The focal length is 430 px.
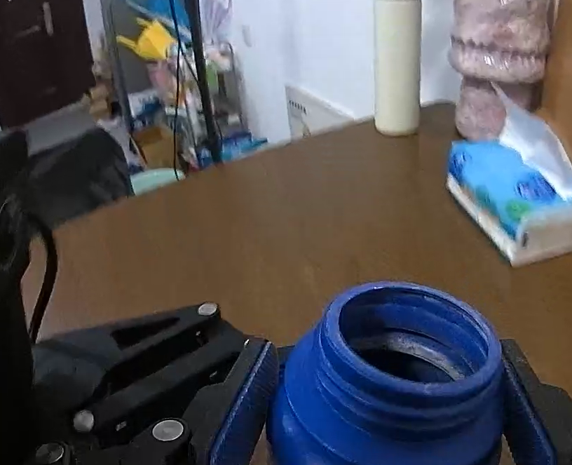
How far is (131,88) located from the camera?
8.073 ft

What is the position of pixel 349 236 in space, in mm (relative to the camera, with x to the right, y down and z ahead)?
(58, 4, 392)

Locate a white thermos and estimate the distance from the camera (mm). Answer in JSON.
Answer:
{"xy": [397, 57], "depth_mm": 503}

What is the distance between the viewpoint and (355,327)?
10.1cm

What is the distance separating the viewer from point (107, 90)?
337.9cm

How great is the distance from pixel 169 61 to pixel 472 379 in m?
2.156

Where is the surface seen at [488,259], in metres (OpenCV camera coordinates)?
(0.170, 0.024, 0.337)

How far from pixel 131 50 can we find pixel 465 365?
262.8cm

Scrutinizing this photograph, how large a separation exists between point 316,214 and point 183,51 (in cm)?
176.2

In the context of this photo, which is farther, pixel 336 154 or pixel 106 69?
pixel 106 69

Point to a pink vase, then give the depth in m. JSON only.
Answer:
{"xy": [501, 36], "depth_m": 0.413}

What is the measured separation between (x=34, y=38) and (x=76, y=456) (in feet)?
14.333

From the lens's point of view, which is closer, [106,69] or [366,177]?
[366,177]

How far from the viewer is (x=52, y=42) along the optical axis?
3.351 m

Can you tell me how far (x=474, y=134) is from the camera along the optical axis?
0.513 metres

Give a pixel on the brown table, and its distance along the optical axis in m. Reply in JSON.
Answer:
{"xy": [389, 212], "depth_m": 0.414}

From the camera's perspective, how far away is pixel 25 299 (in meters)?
0.385

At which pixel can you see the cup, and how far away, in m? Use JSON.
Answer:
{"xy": [389, 416], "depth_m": 0.078}

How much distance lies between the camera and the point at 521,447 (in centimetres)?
7.8

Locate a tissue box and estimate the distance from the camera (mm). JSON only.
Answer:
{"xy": [529, 205], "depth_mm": 303}

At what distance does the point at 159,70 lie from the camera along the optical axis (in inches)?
84.79
